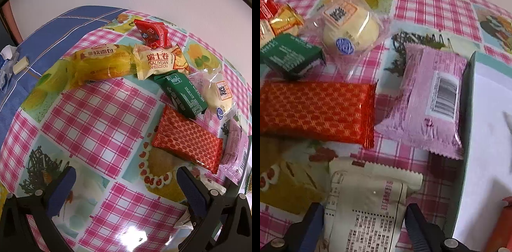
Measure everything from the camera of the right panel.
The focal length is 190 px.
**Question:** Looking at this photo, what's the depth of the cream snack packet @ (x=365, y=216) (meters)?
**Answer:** 0.101 meters

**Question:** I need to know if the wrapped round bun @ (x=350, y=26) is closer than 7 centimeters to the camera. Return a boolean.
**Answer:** false

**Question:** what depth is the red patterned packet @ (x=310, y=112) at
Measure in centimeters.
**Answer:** 14.3 centimeters

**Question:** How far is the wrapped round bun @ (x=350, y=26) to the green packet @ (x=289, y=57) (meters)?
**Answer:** 0.062 meters

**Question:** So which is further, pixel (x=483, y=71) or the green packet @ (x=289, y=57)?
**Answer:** pixel (x=483, y=71)

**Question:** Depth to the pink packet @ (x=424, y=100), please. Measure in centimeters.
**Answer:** 12.5 centimeters

